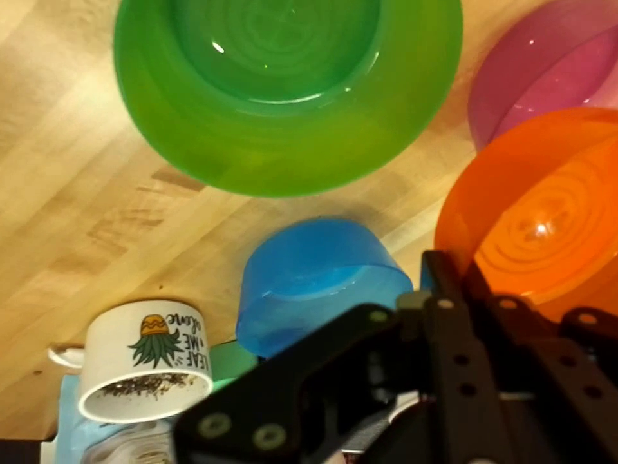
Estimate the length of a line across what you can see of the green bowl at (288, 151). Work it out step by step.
True size ≈ 11.9 cm
Edge pixels: (122, 98), (445, 98)
Size in pixels = 445 − 122 = 323 px
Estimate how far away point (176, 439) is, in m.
0.077
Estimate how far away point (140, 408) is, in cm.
34.6
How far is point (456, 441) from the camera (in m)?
0.072
